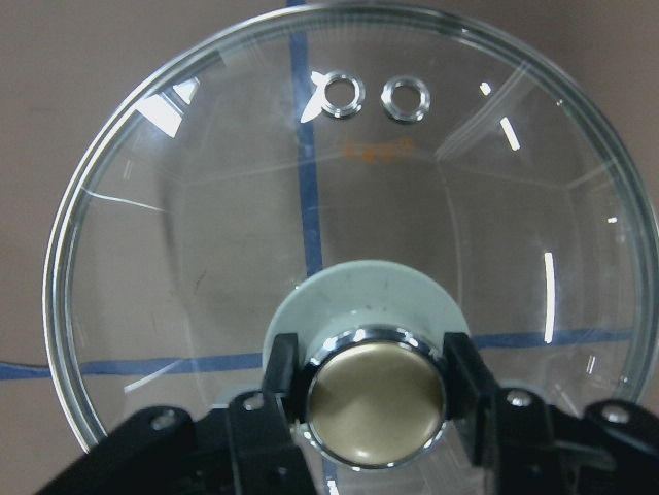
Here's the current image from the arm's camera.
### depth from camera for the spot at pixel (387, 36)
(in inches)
Approx. 9.7 inches

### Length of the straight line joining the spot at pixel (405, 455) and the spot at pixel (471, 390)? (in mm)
Approx. 30 millimetres

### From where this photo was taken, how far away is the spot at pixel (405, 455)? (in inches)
Approx. 5.2 inches

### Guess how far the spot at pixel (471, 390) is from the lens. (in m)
Approx. 0.117 metres

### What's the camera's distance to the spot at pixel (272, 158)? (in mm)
Approx. 269 millimetres

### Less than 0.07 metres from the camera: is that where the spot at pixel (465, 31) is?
Nope

